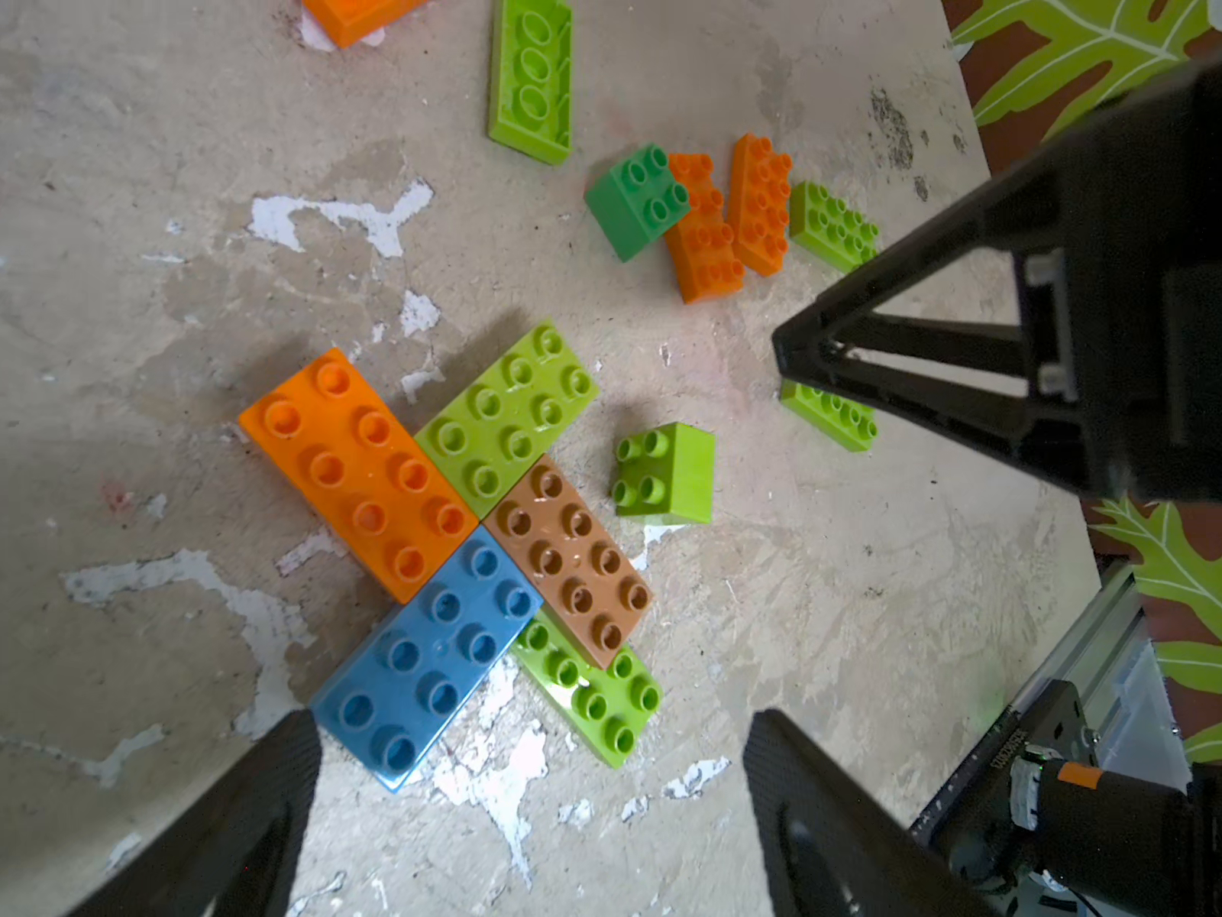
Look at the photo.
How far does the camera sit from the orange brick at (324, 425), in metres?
0.139
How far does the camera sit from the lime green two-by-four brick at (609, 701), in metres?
0.181
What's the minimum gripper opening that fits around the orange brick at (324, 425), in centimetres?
3.1
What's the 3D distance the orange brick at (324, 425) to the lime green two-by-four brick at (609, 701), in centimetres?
12.9
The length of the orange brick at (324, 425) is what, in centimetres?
6.3
